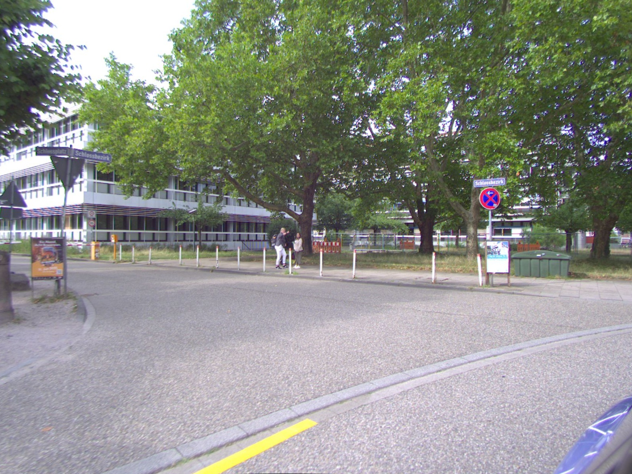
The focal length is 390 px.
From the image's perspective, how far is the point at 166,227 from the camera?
34.8 metres

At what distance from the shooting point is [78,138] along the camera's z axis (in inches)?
1119

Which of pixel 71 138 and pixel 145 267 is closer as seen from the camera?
pixel 145 267

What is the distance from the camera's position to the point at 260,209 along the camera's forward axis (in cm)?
4420

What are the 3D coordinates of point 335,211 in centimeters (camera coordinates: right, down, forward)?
(262, -343, 5430)

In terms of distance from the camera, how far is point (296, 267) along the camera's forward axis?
1697 cm

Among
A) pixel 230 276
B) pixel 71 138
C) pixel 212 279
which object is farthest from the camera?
pixel 71 138

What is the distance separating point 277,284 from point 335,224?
150ft

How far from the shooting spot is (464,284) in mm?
11296

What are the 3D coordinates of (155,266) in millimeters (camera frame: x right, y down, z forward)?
(-7740, 1360, 18301)

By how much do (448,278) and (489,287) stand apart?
223cm

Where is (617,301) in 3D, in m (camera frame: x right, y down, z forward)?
(6.56, 1.34, 9.11)

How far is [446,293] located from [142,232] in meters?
29.2

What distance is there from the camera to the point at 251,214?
1680 inches

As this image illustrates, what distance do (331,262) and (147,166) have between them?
11562mm

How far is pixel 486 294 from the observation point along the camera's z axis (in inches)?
387

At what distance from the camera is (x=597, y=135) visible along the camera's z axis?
2363cm

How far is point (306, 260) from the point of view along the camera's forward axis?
2059 centimetres

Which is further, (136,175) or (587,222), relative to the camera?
(587,222)

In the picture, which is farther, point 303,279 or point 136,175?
point 136,175

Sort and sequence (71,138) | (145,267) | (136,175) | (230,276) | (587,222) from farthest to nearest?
(587,222)
(71,138)
(136,175)
(145,267)
(230,276)

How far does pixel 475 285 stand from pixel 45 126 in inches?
427

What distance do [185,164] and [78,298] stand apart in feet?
44.2
